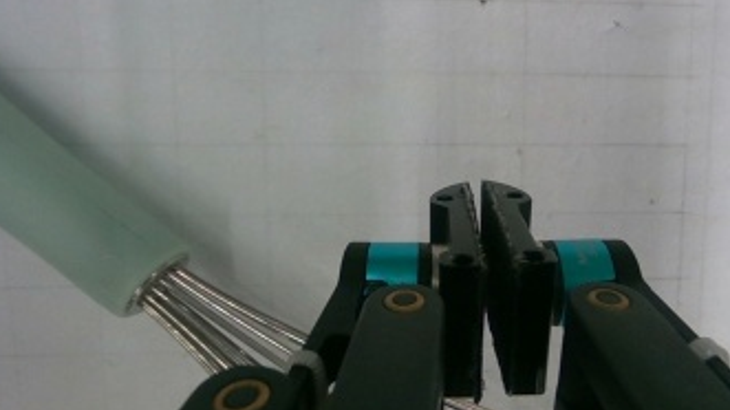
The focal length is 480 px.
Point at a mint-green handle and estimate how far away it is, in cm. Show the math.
Location: (31, 188)
Endpoints: (12, 233), (73, 158)
Apparent span = √((73 - 12)² + (233 - 158)²) = 97 px
Real span ≈ 2.4 cm
Depth = focal length · real span / apparent span = 480 · 2.4 / 97 = 11.9 cm
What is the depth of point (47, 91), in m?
0.122
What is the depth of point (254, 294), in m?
0.130
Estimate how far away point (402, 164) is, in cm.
12.9
